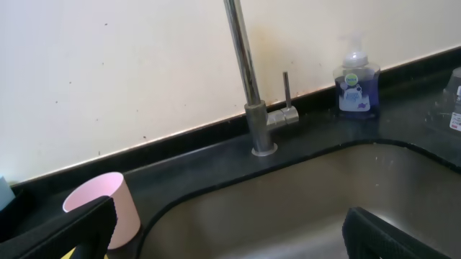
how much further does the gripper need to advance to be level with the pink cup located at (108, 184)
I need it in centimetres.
18.6 centimetres
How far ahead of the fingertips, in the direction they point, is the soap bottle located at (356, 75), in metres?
0.367 metres
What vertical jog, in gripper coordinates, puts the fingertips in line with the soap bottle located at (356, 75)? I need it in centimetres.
down by 4.1 centimetres
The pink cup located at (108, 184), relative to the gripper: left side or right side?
left
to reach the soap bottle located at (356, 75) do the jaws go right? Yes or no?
yes
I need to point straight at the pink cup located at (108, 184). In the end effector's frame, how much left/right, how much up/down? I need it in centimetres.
left by 17.8 centimetres, down by 15.4 centimetres
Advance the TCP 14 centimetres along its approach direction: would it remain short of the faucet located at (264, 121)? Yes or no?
yes
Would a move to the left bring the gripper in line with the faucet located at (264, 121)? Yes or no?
no
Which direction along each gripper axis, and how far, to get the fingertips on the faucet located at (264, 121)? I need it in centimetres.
right by 5.4 centimetres, down by 10.0 centimetres, forward by 28.6 centimetres
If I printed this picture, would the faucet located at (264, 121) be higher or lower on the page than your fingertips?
higher
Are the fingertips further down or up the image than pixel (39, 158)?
down
